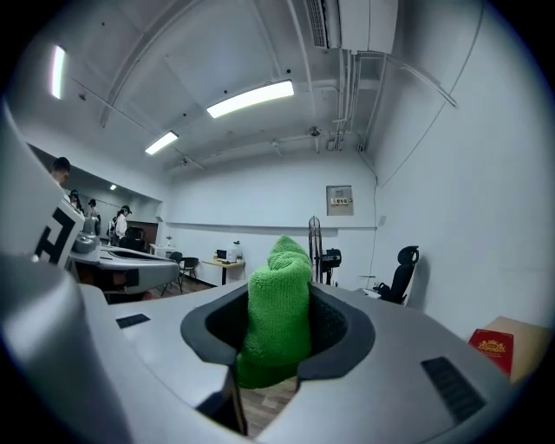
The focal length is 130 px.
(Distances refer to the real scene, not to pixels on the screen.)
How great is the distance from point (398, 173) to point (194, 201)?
4274 mm

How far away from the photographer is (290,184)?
250.3 centimetres

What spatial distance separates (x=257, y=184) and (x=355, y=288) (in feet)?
8.776

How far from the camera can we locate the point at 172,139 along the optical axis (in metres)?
1.846

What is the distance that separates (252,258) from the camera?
249.6 cm

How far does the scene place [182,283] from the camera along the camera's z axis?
2.447 metres

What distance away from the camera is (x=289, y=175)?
2.552 m

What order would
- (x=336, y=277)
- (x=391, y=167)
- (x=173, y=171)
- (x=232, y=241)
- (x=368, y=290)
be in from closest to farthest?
(x=368, y=290)
(x=391, y=167)
(x=336, y=277)
(x=232, y=241)
(x=173, y=171)

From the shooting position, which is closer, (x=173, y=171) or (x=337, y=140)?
(x=337, y=140)

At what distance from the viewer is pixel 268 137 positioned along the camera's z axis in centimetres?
237.3

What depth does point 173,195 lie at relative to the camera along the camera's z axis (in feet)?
11.862

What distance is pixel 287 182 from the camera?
8.312 ft

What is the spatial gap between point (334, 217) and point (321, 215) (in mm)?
224

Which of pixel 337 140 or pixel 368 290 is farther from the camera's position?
pixel 337 140

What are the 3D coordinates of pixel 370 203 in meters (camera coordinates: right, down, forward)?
(1.556, -0.216, 1.983)

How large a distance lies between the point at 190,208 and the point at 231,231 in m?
1.563

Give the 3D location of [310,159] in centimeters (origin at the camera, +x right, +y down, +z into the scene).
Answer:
(61.5, -112.6, 249.5)

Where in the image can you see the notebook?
[492, 347]

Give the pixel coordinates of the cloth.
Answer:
(279,316)
